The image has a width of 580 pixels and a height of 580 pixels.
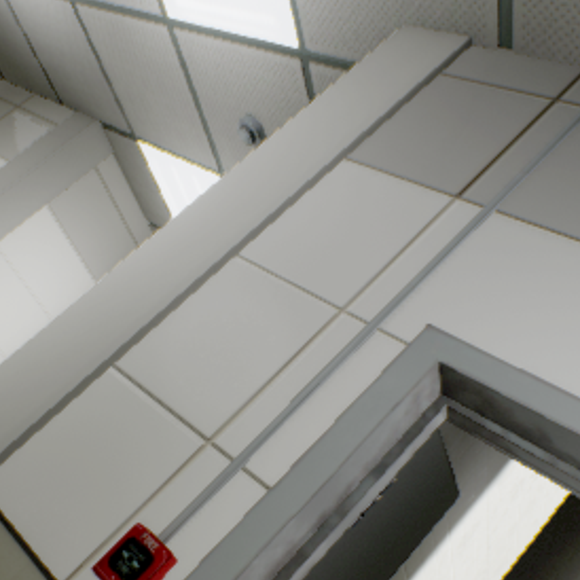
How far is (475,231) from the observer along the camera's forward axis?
1906 millimetres

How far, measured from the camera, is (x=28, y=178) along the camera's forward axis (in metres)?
5.10

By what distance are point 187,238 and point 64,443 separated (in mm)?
750

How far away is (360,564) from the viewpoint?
173cm

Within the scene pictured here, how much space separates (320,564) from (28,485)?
766mm

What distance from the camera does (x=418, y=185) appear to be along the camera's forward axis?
2.10 meters

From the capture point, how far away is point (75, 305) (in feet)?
6.67

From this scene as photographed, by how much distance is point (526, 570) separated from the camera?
7067mm

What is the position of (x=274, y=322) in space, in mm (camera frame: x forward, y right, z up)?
(1839, -48, -100)

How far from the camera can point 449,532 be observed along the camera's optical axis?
5039mm

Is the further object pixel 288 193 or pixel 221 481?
pixel 288 193

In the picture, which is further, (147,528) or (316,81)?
(316,81)

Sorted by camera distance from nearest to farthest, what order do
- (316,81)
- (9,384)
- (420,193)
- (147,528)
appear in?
1. (147,528)
2. (9,384)
3. (420,193)
4. (316,81)

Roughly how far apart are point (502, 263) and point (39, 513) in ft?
4.36

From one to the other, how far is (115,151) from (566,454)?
4738 mm

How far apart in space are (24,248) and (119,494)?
4172 millimetres

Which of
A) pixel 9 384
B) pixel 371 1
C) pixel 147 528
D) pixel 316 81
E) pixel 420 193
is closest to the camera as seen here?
pixel 147 528

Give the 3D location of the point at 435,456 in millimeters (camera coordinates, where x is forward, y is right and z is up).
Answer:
(1830, 392, -464)

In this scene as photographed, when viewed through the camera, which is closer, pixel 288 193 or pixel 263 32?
pixel 288 193

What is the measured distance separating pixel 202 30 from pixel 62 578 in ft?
9.70

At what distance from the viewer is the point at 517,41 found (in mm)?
2411

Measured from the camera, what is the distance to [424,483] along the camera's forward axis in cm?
183

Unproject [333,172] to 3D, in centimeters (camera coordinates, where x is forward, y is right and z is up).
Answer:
(224, 13, 35)
